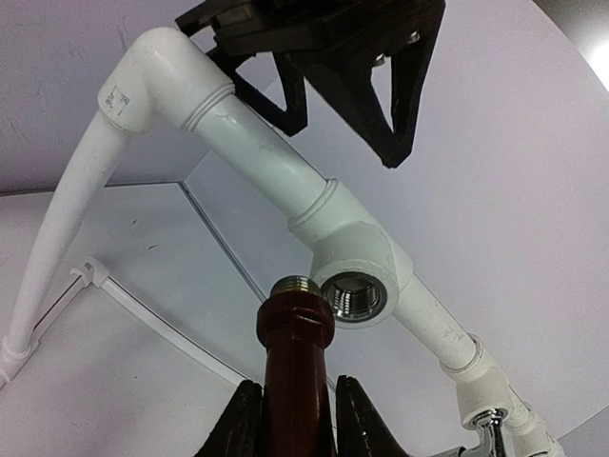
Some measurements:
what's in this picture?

a black gripper holds a dark reddish-brown piece with a threaded brass end near an open threaded fitting on white plastic piping, with pale walls behind.

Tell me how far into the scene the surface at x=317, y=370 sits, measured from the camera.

9.1 cm

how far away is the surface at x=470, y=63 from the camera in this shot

53.3 cm

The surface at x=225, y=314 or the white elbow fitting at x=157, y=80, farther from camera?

the surface at x=225, y=314

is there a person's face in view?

no, there's no face in view.

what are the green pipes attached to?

the pipes are actually white, and they're joined together with white fittings.

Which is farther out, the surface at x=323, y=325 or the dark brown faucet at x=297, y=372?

the surface at x=323, y=325

